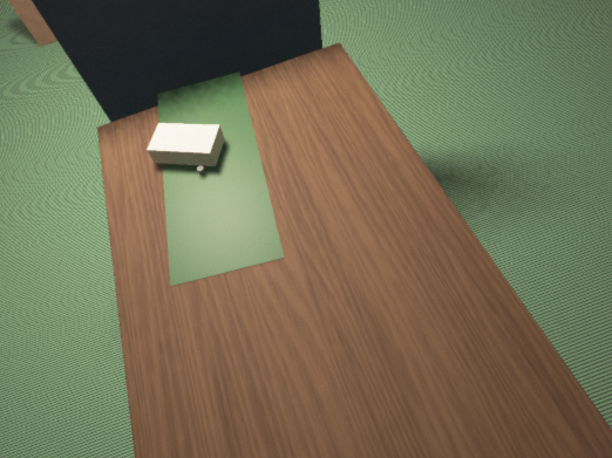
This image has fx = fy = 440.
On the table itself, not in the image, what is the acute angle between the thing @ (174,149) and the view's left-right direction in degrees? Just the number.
9
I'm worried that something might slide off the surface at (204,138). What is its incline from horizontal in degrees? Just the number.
0
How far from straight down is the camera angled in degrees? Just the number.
31
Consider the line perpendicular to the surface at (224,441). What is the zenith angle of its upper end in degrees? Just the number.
0
